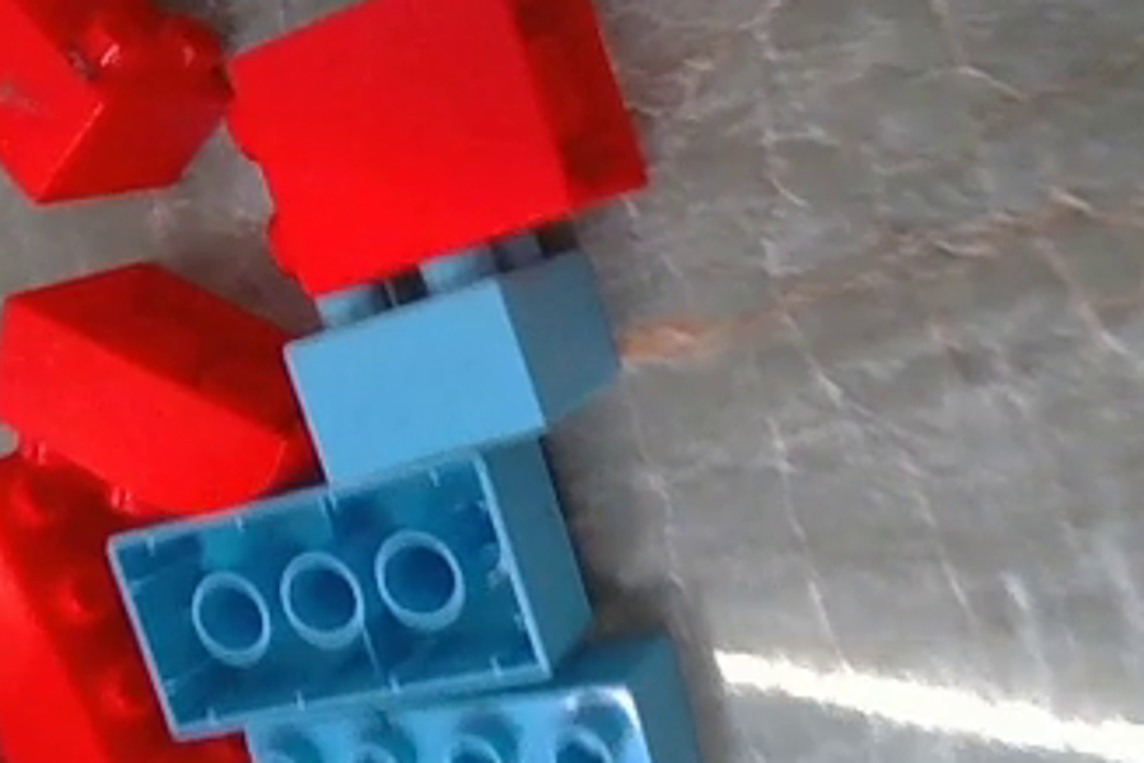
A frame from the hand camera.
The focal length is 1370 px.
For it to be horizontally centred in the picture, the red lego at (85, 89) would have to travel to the right.
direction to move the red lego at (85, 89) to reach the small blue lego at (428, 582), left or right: right
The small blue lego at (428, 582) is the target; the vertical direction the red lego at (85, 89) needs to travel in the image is down.
